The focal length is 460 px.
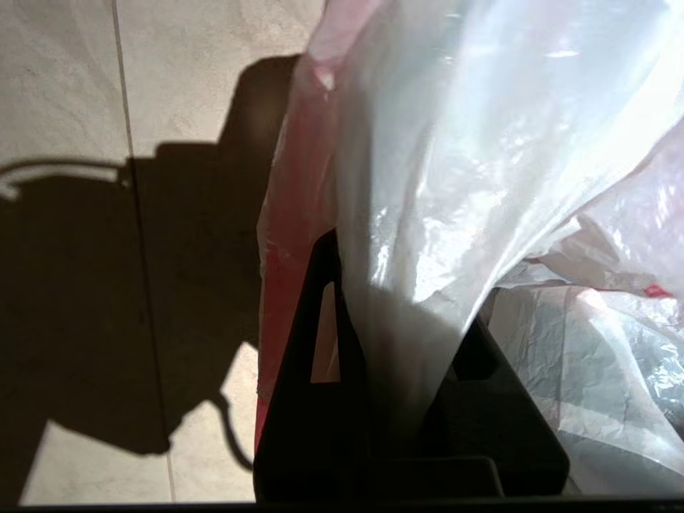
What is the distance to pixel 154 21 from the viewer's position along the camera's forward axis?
330 mm

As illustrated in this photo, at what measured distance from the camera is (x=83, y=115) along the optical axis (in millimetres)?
327

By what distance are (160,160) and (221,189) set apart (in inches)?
1.89

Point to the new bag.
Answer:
(502, 142)

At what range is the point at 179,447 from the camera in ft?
1.192

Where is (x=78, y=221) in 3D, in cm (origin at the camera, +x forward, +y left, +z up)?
(33.3, 19.4, 2.6)

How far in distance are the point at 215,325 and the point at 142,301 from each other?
57 mm

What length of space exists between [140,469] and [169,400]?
6.2 cm

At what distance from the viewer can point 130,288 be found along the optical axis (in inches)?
13.56

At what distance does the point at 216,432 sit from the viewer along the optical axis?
36.8 centimetres

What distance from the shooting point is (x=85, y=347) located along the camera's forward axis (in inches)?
13.47

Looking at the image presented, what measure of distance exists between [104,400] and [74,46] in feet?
0.856

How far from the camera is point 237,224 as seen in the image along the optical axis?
35.5 cm

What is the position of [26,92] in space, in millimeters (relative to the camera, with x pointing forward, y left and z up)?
(319, 223, 115)

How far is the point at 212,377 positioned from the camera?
1.190 ft
